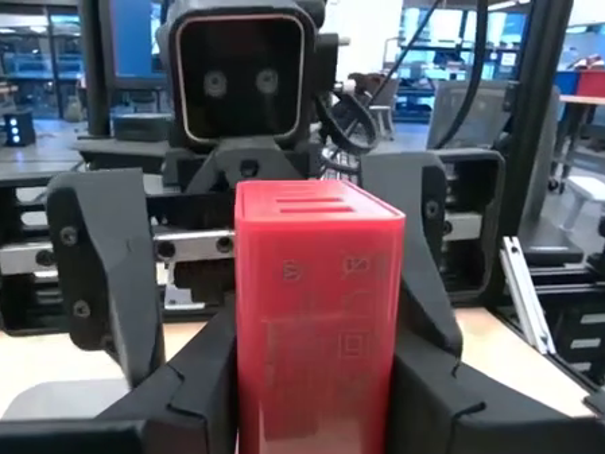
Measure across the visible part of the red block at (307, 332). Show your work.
Physical span ≈ 2.6 cm
Endpoints: (236, 332), (395, 332)
Span in pixels = 395 − 236 = 159 px
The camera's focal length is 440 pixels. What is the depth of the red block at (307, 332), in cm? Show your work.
Depth = focal length × physical span ÷ span in pixels = 440 × 2.6 ÷ 159 = 7.2 cm
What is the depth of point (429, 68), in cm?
448.0
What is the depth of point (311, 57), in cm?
15.2
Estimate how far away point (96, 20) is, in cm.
86.3
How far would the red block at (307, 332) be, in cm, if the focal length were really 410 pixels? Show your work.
Depth = focal length × physical span ÷ span in pixels = 410 × 2.6 ÷ 159 = 6.7 cm
